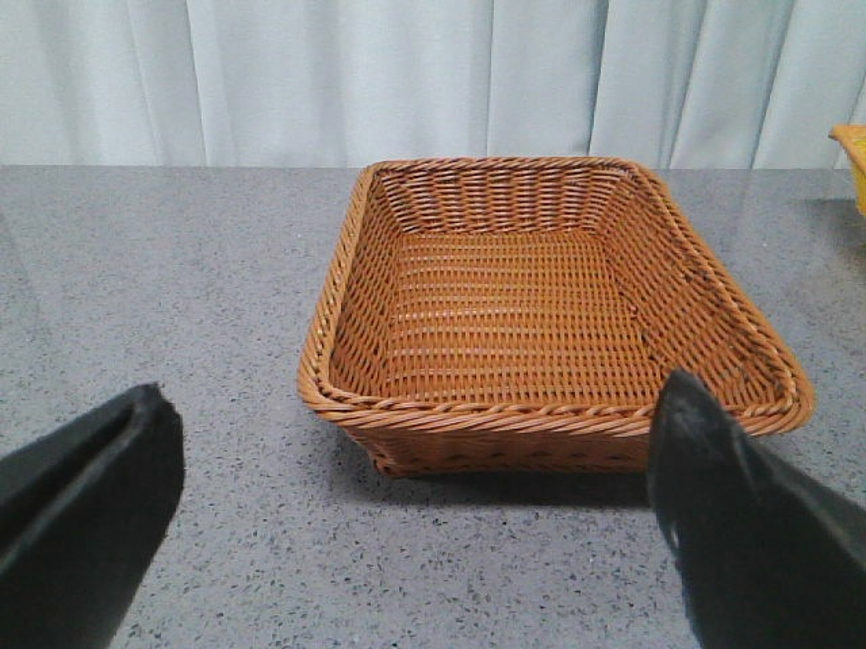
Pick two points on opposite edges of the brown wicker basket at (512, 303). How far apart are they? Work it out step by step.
Real size ≈ 24.2 cm
Edges: (312, 319), (756, 309)
Size in pixels = sqrt((756 - 312)^2 + (319 - 309)^2) = 444 px
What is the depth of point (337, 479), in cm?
34.4
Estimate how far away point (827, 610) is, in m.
0.07
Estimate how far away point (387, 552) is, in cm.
30.6
